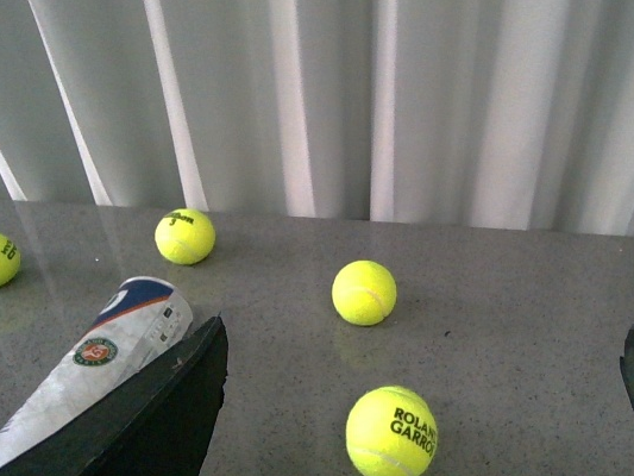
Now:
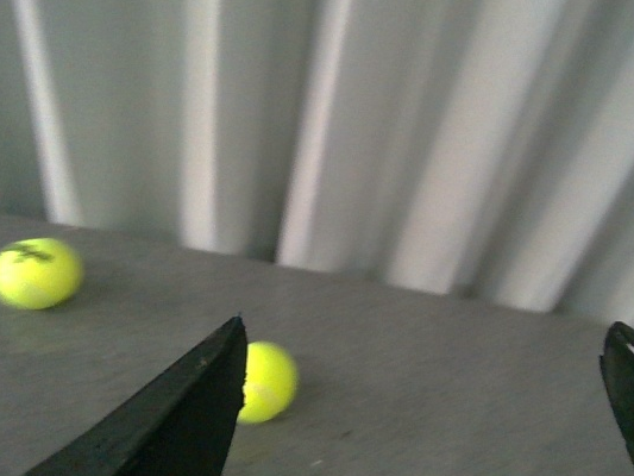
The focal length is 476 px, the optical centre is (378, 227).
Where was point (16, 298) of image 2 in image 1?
[170, 255]
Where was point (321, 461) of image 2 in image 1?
[428, 351]
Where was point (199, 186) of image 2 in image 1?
[296, 157]
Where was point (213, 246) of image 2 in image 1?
[314, 213]
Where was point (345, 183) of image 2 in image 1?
[418, 134]
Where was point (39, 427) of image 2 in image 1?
hidden
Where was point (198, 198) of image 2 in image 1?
[296, 168]
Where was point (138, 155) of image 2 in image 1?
[245, 142]
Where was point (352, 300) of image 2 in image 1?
[440, 240]
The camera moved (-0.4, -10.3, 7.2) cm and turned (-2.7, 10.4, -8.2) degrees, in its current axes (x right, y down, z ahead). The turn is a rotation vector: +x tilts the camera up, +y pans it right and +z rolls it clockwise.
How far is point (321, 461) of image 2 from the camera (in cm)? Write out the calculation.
In image 1: (428, 351)
Lens distortion: small
With the camera's turn undone = (428, 351) rotated by (2.7, -10.4, 8.2) degrees = (325, 327)
Shift in y = 327 - 461 = -134 px
Pixels from centre = 327 - 227 = 100 px
Depth = (focal length × move down - pixels from centre × move ahead) / shift = (476 × (-10.3) - 100 × 7.2) / (-134) = (-4902.8 - 720) / (-134) = -5622.8 / (-134) = 42.0 cm
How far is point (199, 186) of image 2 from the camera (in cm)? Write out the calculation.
In image 1: (296, 157)
Lens distortion: small
With the camera's turn undone = (296, 157) rotated by (2.7, -10.4, 8.2) degrees = (216, 112)
Shift in y = 112 - 186 = -74 px
Pixels from centre = 112 - 227 = -115 px
Depth = (focal length × move down - pixels from centre × move ahead) / shift = (476 × (-10.3) - (-115) × 7.2) / (-74) = (-4902.8 - (-828)) / (-74) = -4074.8 / (-74) = 55.1 cm
